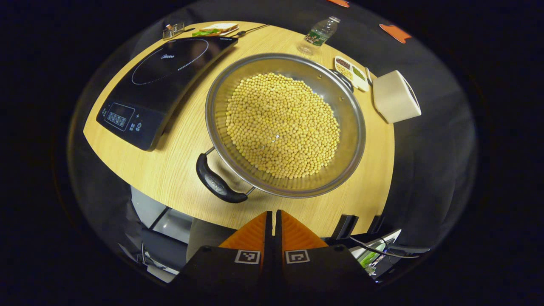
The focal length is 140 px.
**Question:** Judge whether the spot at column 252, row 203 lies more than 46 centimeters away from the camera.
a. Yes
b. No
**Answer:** b. No

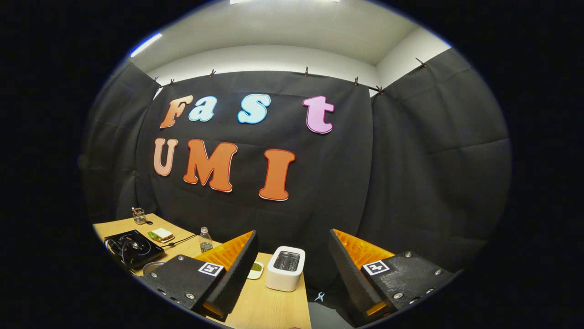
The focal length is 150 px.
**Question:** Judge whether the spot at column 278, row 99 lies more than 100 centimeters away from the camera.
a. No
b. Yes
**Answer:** a. No

